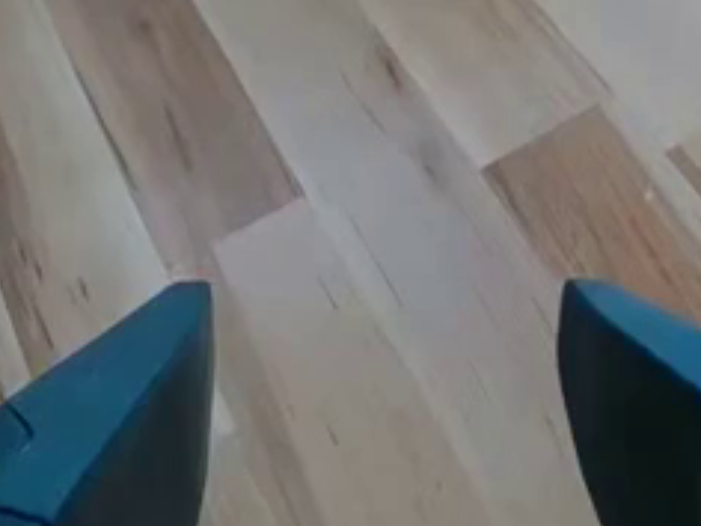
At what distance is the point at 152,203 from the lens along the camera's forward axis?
27.5 centimetres

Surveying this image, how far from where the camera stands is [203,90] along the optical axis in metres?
0.29

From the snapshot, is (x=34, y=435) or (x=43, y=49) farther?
(x=43, y=49)

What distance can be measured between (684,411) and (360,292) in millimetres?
176

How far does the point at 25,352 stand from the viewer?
0.26 meters

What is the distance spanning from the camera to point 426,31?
0.28 meters

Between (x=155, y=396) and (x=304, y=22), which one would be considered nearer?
(x=155, y=396)

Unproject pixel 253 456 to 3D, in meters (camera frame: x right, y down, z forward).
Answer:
(-0.024, 0.047, 0.242)

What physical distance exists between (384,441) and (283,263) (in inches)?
2.17

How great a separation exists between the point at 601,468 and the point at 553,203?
0.541ft

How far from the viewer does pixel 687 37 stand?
0.889 ft

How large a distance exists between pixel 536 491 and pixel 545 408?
1.9cm

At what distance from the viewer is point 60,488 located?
0.06m

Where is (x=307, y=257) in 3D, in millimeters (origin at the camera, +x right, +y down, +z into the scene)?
(-12, -2, 261)

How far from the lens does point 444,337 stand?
0.25 metres

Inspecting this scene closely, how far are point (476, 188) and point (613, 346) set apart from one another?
0.563 ft

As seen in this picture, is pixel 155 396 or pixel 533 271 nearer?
pixel 155 396

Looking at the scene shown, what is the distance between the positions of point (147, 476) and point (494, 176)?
197mm

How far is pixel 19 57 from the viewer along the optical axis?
304 mm

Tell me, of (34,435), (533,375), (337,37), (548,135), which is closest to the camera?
(34,435)

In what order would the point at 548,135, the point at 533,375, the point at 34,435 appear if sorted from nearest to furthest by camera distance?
the point at 34,435 < the point at 533,375 < the point at 548,135

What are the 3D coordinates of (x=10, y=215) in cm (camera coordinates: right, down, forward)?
(-10.0, -1.4, 28.0)

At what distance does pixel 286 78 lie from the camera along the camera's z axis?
0.937ft
